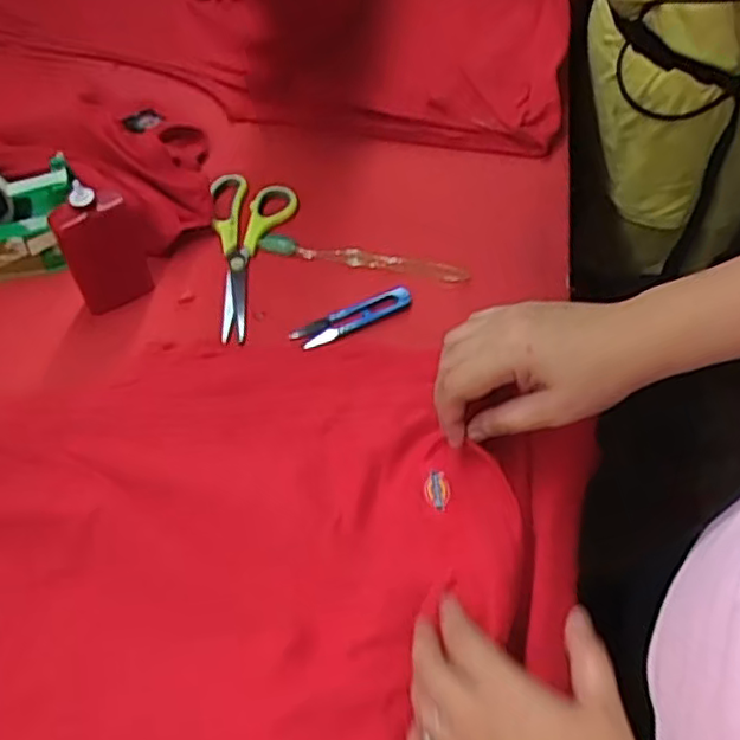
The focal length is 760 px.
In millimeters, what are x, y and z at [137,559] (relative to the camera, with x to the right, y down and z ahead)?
(-148, 122, 486)

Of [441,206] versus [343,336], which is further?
[441,206]

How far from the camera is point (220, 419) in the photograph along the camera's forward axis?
558 mm

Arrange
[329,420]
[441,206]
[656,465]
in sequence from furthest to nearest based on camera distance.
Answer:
[656,465]
[441,206]
[329,420]

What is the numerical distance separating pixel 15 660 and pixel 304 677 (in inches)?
6.92

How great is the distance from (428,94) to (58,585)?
2.228 feet

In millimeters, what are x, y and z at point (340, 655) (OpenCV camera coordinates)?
(-18, 177, 466)

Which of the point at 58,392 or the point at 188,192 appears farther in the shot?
the point at 188,192

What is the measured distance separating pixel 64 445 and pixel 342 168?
36.4 cm

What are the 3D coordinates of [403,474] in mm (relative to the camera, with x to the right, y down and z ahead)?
(23, 73, 529)

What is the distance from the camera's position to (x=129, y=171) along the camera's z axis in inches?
25.48

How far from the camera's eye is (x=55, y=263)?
649 mm

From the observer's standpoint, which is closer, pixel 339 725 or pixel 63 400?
pixel 339 725

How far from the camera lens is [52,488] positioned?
510mm

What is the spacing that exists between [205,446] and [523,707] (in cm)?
28.0

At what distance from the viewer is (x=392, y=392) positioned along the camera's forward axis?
0.568 m

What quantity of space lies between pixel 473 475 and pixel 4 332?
0.396 meters

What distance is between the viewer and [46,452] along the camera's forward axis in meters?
0.528

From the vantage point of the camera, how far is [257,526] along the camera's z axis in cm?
50.8

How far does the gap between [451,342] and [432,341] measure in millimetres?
84

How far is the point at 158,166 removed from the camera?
65.3cm

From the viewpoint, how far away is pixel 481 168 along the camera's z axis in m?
0.742

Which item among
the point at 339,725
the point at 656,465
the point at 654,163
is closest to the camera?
the point at 339,725
